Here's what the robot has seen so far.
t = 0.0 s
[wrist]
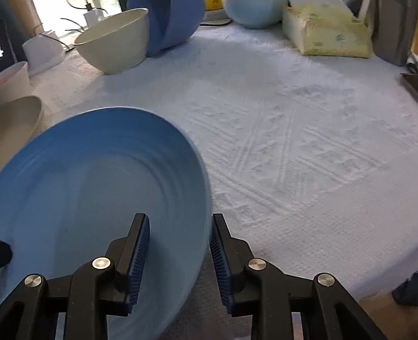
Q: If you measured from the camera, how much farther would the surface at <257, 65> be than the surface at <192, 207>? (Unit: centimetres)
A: Around 13.3 cm deeper.
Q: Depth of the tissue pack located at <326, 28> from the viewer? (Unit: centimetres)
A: 23.4 cm.
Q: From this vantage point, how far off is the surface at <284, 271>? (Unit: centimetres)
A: 11.7 cm, roughly.
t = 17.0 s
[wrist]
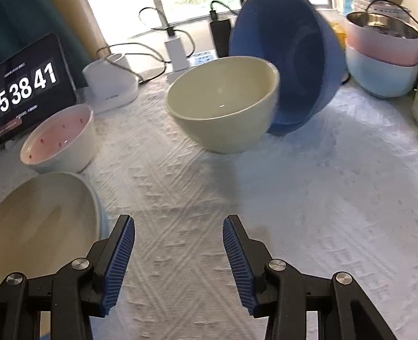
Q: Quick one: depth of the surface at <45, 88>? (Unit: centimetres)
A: Somewhere near 36.2 cm.
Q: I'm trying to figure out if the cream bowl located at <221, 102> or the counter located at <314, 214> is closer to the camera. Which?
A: The counter, by the look of it.
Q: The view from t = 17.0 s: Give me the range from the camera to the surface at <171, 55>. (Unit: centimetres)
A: 34.5 cm, roughly.
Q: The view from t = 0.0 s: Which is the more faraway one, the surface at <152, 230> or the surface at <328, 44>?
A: The surface at <328, 44> is the more distant one.
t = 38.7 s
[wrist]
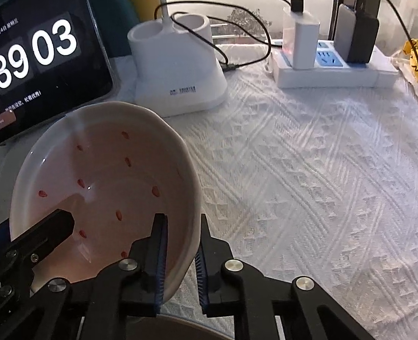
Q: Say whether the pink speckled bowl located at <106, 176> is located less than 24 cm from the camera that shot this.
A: Yes.
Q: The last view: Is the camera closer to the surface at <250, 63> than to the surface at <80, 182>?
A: No.
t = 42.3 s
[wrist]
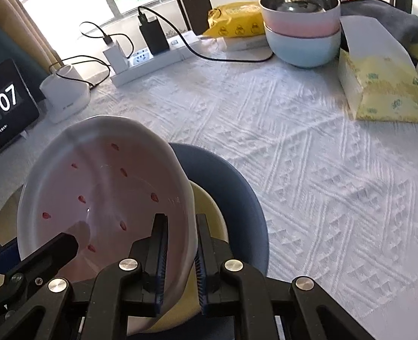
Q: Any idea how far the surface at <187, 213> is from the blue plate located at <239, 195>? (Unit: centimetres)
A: Roughly 5.4 cm.
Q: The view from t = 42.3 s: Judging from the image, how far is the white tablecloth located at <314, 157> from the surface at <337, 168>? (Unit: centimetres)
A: My estimate is 2.8 cm.
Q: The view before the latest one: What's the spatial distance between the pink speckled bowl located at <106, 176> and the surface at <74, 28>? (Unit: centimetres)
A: approx 18.5 cm
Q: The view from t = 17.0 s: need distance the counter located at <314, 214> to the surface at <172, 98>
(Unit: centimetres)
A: They're about 18.2 cm apart.
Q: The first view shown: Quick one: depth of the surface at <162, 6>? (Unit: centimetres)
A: The depth is 33.0 cm.
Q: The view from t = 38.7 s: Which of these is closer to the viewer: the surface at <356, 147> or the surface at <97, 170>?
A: Pretty sure it's the surface at <97, 170>.
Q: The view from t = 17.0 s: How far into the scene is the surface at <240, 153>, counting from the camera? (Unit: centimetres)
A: I'd estimate 24.5 cm.
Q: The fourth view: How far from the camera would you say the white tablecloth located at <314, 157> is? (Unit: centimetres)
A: Roughly 23.1 cm.
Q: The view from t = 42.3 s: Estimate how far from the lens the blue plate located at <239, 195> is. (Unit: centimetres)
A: I'd say 14.4 cm.
